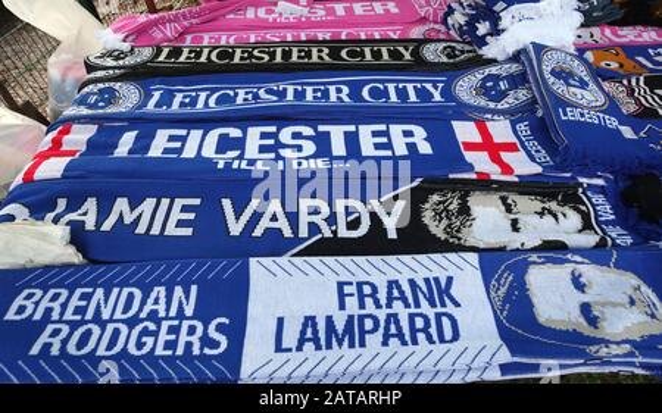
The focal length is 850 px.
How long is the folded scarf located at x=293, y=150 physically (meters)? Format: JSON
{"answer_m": 0.86}
